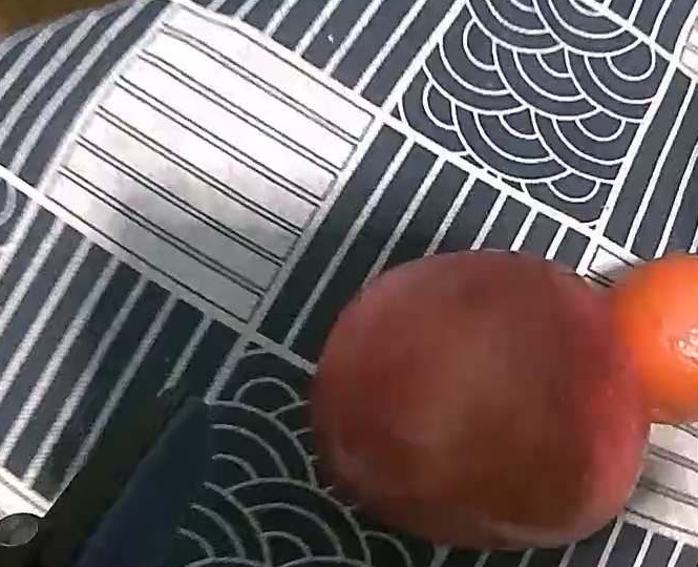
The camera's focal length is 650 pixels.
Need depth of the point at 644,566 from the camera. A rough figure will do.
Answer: 158 millimeters
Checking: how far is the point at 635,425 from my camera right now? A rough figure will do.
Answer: 113 millimeters
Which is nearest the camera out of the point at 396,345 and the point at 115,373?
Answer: the point at 396,345
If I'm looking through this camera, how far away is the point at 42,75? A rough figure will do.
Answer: 173 millimeters
